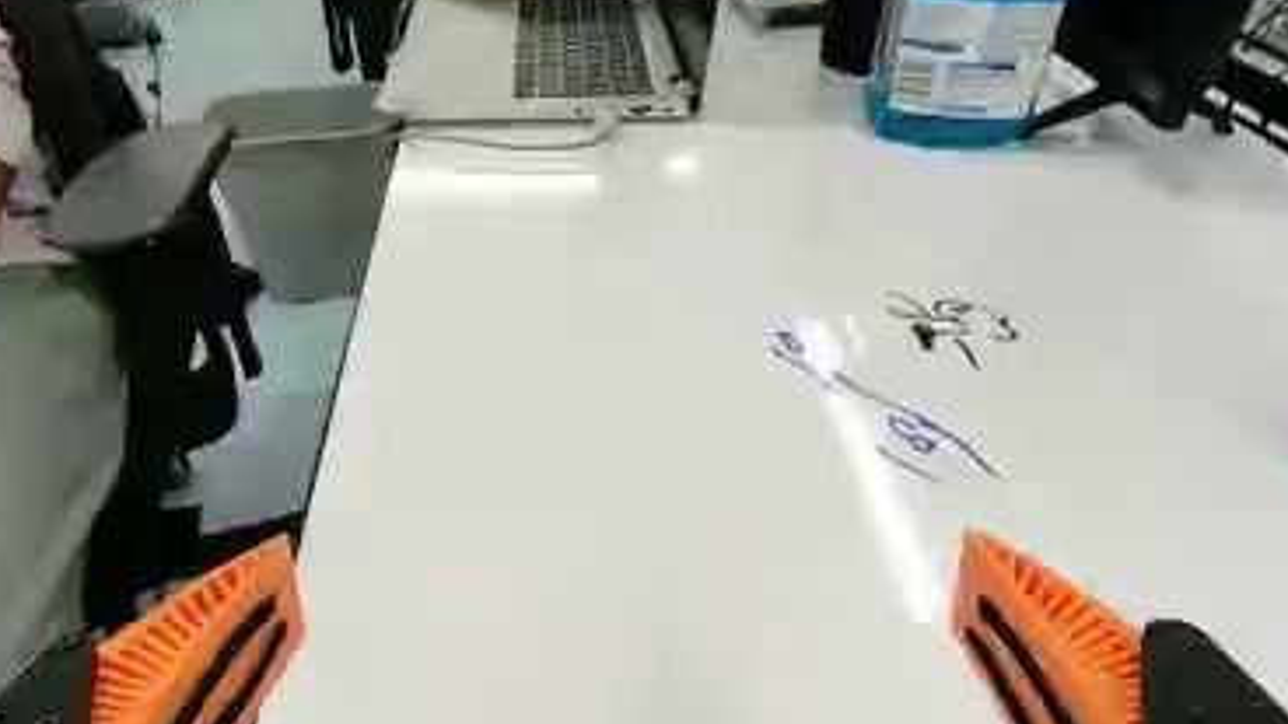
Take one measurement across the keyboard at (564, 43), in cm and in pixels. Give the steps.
Physical size ≈ 10.1 cm
Edges: (517, 46), (643, 40)
Size in pixels = sqrt((643 - 517)^2 + (46 - 40)^2) = 126 px
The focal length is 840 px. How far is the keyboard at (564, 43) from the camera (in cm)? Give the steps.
Distance from the camera = focal length * physical size / size in pixels = 840 * 10.1 / 126 = 67.3 cm
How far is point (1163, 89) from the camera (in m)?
0.491
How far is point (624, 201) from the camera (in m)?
0.500
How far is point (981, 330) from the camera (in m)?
0.403
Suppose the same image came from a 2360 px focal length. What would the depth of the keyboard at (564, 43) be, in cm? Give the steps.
Distance from the camera = focal length * physical size / size in pixels = 2360 * 10.1 / 126 = 189.2 cm
